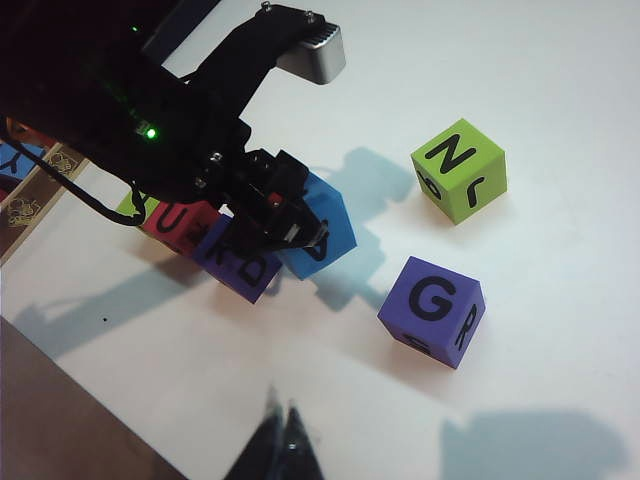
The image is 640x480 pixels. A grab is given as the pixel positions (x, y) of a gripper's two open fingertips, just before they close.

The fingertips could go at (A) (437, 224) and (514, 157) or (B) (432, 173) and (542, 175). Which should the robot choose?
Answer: A

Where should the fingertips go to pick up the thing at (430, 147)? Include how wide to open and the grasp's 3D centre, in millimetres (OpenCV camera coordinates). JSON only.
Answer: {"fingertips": [[410, 173], [515, 179]], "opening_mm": 84, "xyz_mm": [110, -51, 373]}

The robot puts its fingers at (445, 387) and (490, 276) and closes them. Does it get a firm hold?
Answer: Yes

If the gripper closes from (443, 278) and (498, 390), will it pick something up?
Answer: No

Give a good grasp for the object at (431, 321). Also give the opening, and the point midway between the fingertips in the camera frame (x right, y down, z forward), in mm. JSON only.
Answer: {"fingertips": [[380, 324], [487, 327]], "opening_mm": 74, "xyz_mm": [75, 62, 323]}

